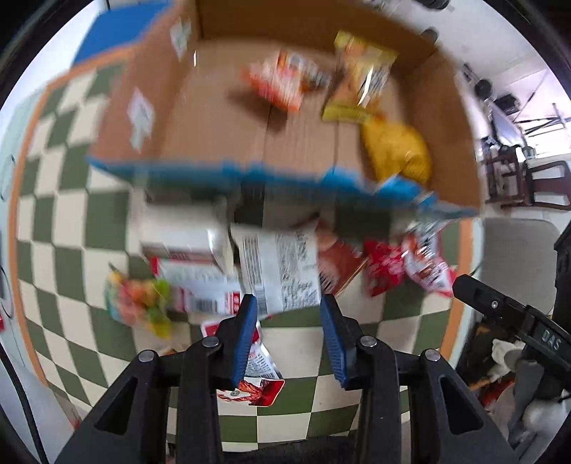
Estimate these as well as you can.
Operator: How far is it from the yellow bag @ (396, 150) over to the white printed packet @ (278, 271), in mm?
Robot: ~174 mm
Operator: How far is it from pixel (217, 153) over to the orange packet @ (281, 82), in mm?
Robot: ~98 mm
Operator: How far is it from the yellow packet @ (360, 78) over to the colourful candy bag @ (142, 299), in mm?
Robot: ~342 mm
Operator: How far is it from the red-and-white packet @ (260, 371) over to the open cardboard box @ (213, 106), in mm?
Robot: ~306 mm
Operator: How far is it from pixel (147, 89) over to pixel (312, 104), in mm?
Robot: ~177 mm
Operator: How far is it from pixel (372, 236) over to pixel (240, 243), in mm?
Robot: ~148 mm
